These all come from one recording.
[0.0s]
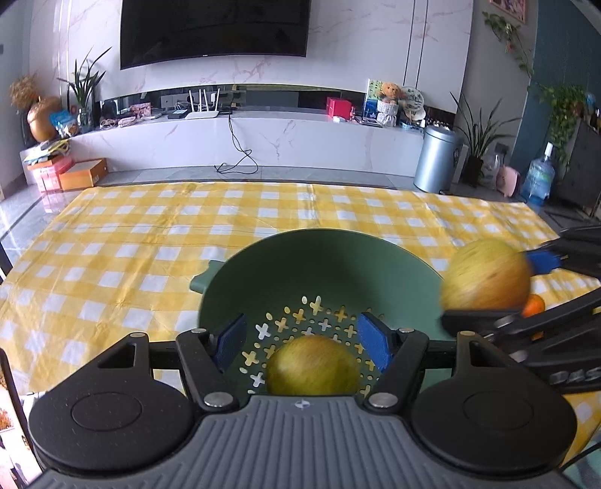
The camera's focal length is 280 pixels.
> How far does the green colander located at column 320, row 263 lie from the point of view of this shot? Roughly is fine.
Looks like 273 millimetres.
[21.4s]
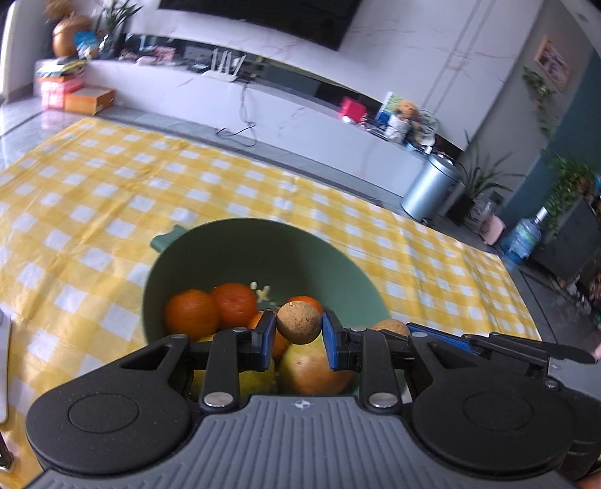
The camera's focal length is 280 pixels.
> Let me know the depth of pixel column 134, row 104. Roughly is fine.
1379 millimetres, roughly.
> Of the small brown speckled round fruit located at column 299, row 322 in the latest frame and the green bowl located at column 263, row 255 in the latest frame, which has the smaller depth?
The small brown speckled round fruit is in front.
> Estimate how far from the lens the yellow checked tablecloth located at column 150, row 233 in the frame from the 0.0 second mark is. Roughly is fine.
Roughly 369 millimetres from the viewpoint.
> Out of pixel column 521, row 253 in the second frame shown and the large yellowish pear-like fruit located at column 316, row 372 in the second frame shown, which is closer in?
Going with the large yellowish pear-like fruit located at column 316, row 372 in the second frame shown.
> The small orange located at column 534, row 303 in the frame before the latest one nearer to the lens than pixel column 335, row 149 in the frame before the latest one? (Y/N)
Y.
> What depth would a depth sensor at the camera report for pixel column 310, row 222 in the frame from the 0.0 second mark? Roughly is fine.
Approximately 423 millimetres.
